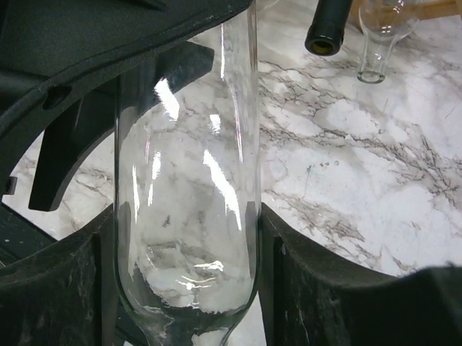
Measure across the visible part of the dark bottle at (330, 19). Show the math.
Actual size ≈ 2.5 cm
Edges: (315, 15), (345, 23)
Apparent size = sqrt((345 - 315)^2 + (23 - 15)^2) = 31 px
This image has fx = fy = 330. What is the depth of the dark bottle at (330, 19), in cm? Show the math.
Depth = focal length * actual size / apparent size = 330 * 2.5 / 31 = 26.6 cm
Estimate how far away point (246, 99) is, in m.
0.131
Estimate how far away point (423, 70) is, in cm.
42.3
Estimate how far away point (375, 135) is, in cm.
41.4
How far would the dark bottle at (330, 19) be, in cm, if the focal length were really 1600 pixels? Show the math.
Depth = focal length * actual size / apparent size = 1600 * 2.5 / 31 = 129.0 cm
